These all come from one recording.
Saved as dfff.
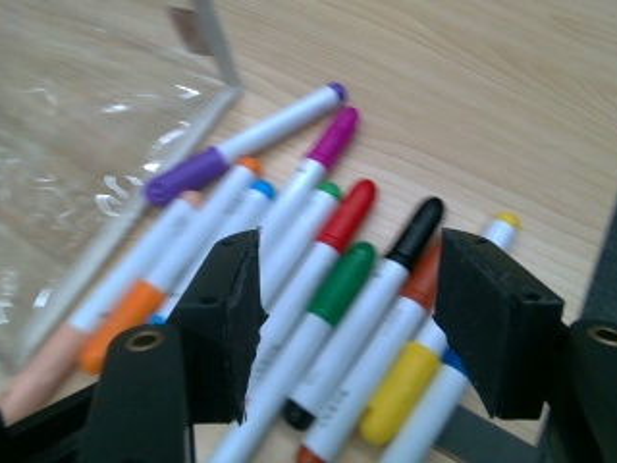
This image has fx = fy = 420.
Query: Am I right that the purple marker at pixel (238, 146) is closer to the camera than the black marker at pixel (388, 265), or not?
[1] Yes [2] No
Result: 2
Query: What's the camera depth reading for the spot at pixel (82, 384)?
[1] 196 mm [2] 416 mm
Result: 1
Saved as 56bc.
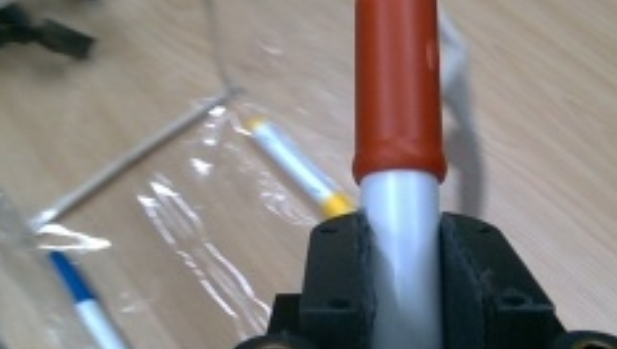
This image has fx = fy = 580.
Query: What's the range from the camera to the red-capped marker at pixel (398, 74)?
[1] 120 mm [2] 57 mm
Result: 1
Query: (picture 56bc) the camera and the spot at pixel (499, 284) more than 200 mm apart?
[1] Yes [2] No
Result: 2
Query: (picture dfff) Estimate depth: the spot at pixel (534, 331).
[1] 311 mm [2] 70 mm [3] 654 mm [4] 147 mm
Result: 2
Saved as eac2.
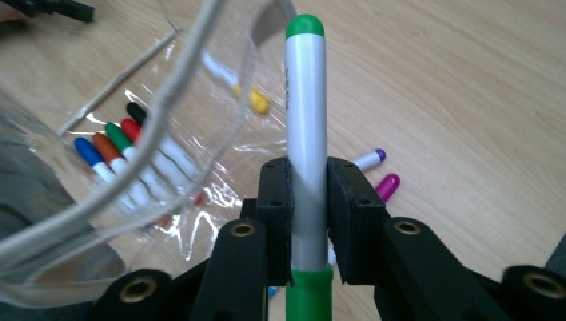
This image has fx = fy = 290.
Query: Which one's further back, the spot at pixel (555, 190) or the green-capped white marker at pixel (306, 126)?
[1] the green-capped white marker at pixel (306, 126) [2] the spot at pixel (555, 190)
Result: 2
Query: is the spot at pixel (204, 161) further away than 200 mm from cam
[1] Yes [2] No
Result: 1
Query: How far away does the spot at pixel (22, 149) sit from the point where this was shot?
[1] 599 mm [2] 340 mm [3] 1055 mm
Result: 2
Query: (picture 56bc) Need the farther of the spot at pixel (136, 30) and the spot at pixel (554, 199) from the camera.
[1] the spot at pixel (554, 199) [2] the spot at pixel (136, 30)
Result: 2
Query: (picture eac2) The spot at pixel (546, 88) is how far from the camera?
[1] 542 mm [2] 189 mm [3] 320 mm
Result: 3
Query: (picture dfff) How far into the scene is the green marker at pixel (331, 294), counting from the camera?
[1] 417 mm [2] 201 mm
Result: 2
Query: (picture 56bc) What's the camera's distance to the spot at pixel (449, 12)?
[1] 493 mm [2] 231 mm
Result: 1
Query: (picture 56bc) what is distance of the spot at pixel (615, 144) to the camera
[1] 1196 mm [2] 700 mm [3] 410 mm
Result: 3
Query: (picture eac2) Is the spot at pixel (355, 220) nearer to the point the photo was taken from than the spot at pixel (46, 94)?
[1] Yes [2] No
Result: 1
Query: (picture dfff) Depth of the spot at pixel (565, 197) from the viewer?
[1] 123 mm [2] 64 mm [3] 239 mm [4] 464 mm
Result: 3
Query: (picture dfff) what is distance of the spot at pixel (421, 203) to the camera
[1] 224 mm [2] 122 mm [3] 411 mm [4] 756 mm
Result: 1
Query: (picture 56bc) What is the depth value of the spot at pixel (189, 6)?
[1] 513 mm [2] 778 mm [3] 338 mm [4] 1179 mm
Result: 1
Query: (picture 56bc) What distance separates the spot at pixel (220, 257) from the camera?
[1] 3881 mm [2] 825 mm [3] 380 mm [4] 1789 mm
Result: 3
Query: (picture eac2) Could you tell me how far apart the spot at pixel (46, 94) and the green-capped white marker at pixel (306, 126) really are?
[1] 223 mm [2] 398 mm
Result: 2
